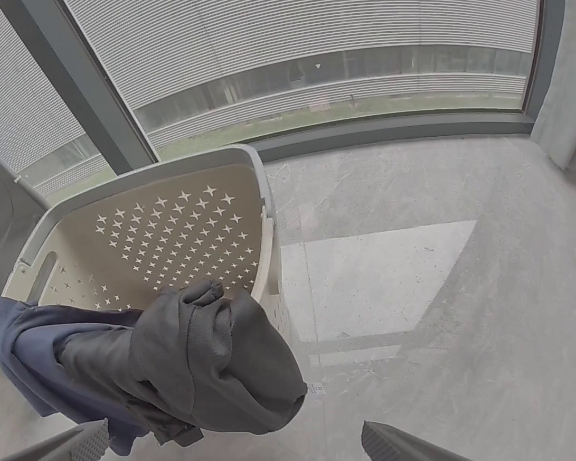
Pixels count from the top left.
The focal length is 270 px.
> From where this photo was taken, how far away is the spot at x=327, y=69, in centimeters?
It's roughly 82.1 cm from the lens.
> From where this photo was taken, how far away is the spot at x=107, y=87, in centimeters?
It's roughly 70.5 cm from the lens.
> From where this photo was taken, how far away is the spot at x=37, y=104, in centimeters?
It's roughly 66.3 cm from the lens.
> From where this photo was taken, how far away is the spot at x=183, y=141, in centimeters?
It's roughly 91.9 cm from the lens.
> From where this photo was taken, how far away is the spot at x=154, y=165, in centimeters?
It's roughly 35.0 cm from the lens.
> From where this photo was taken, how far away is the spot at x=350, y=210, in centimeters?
It's roughly 73.0 cm from the lens.
